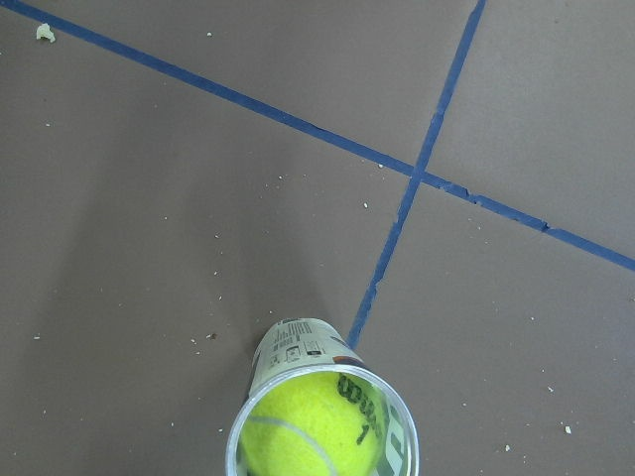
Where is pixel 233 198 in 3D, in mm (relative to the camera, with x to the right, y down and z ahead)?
(-72, -36, 393)

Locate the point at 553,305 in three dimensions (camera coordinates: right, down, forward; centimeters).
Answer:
(20.9, 5.8, 41.1)

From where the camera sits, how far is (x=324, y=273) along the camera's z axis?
39.6 centimetres

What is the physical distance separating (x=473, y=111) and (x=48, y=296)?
0.397 metres

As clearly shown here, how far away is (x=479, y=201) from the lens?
0.411 metres

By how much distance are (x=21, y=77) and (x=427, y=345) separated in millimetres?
411

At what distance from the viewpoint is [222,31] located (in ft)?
1.313

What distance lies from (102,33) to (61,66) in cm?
4.5

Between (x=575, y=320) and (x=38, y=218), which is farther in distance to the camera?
(x=575, y=320)

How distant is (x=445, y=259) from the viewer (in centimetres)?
40.5

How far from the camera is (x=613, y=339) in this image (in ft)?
1.358

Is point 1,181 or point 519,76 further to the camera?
point 519,76

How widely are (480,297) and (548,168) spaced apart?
13.4cm

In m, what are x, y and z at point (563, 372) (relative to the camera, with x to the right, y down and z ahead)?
(0.217, 0.117, 0.408)

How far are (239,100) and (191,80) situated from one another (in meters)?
0.044

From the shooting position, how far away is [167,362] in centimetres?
38.1

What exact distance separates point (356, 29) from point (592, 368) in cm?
36.9

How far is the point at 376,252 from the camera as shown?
1.314 feet

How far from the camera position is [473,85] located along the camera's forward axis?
416 millimetres

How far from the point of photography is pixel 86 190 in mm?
383
